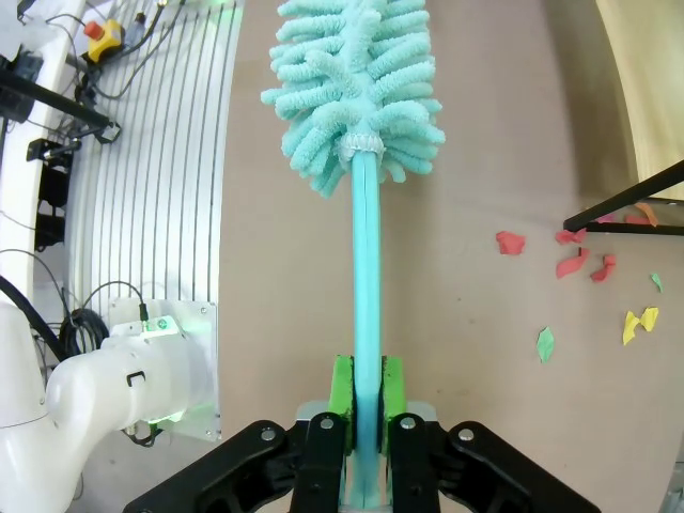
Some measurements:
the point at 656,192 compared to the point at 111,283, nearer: the point at 656,192
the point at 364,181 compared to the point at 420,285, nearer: the point at 364,181
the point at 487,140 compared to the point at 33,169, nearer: the point at 487,140
